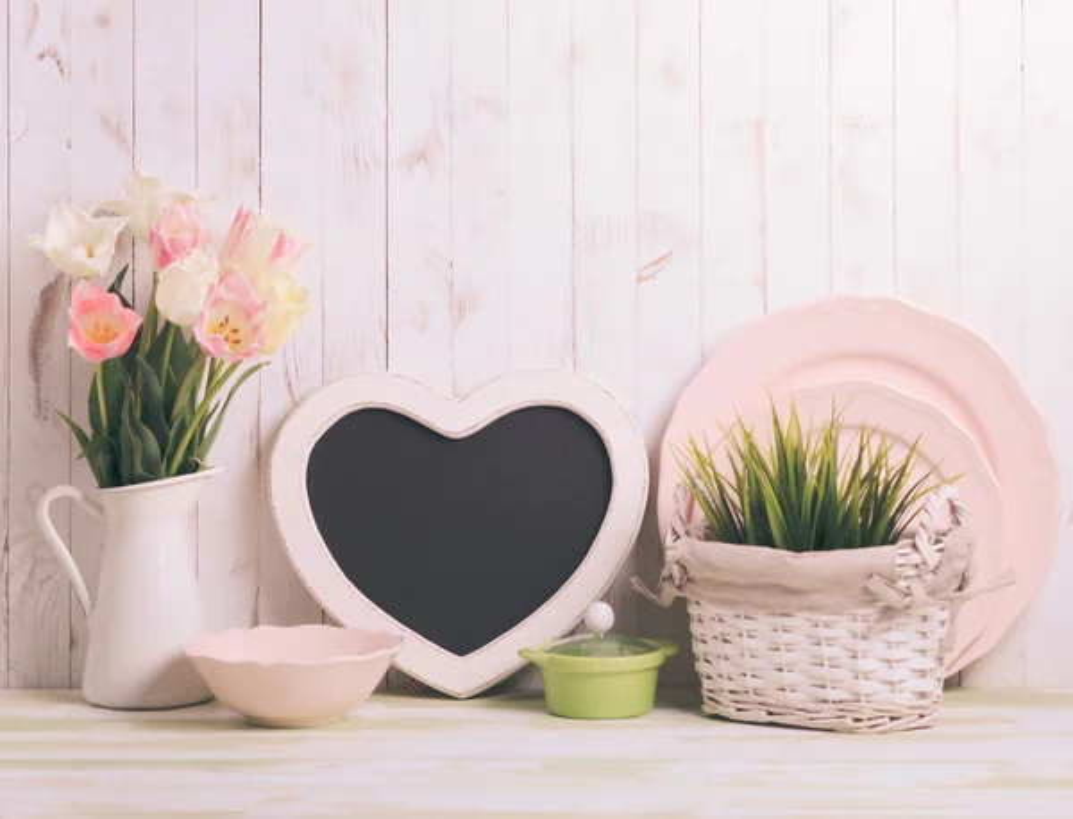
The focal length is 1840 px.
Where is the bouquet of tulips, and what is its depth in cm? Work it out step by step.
Location: (176, 324)
Edges: (140, 481), (194, 195)
Apparent span = √((194 − 140)² + (481 − 195)²) = 291 px
Actual span ≈ 22.2 cm
Depth = focal length × actual span / apparent span = 1840 × 22.2 / 291 = 140.4 cm
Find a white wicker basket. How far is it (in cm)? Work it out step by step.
Location: (832, 653)
Edges: (703, 685), (946, 624)
Apparent span = √((946 − 703)² + (685 − 624)²) = 251 px
Actual span ≈ 17.8 cm
Depth = focal length × actual span / apparent span = 1840 × 17.8 / 251 = 130.5 cm
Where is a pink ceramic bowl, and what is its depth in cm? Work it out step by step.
Location: (294, 671)
Edges: (197, 671), (388, 667)
Apparent span = √((388 − 197)² + (671 − 667)²) = 191 px
Actual span ≈ 13.7 cm
Depth = focal length × actual span / apparent span = 1840 × 13.7 / 191 = 132.0 cm
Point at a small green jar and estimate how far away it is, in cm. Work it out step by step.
Location: (599, 671)
Edges: (526, 658), (676, 651)
Apparent span = √((676 − 526)² + (658 − 651)²) = 150 px
Actual span ≈ 11.1 cm
Depth = focal length × actual span / apparent span = 1840 × 11.1 / 150 = 136.2 cm
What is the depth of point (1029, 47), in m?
1.479
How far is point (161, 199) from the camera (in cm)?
141.4
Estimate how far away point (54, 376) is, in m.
1.475
